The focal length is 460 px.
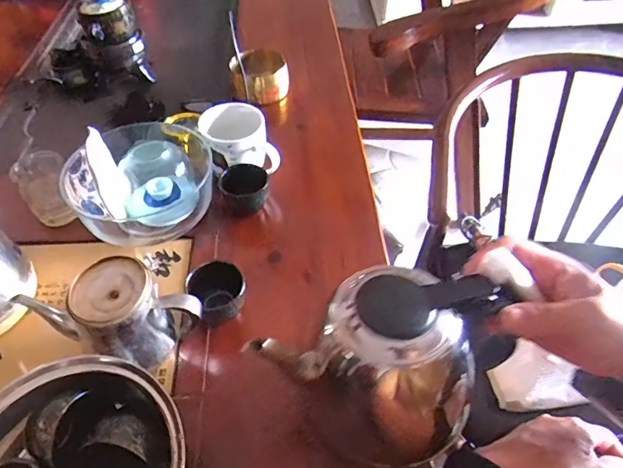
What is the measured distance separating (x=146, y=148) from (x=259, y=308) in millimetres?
233

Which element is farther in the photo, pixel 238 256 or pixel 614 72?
pixel 614 72

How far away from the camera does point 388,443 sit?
357 millimetres

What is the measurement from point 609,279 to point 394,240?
41.5 centimetres

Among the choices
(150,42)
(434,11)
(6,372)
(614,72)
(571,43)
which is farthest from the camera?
(571,43)

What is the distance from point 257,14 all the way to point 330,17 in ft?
0.495

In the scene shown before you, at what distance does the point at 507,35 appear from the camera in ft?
8.057

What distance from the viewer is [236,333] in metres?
0.492

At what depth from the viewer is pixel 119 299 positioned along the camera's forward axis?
15.23 inches

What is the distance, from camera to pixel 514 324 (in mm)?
329

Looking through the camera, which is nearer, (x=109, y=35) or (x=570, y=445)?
(x=570, y=445)

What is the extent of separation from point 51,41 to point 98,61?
24.5 cm

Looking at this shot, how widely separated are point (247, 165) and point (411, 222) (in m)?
0.613

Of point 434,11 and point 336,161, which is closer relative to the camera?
point 336,161

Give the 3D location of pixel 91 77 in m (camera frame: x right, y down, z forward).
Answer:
(-0.384, -0.274, 0.773)

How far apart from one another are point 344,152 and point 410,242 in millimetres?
447

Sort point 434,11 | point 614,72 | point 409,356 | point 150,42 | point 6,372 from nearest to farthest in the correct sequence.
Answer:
point 409,356 < point 6,372 < point 614,72 < point 150,42 < point 434,11

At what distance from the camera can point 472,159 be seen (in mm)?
849

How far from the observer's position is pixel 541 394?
646 millimetres

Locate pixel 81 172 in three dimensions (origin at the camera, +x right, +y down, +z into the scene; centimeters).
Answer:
(-25.4, -6.7, 48.7)

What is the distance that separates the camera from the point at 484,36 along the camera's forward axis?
1416 millimetres

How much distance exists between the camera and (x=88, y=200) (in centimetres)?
49.6

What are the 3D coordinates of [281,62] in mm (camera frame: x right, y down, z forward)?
(-51, -284, 759)
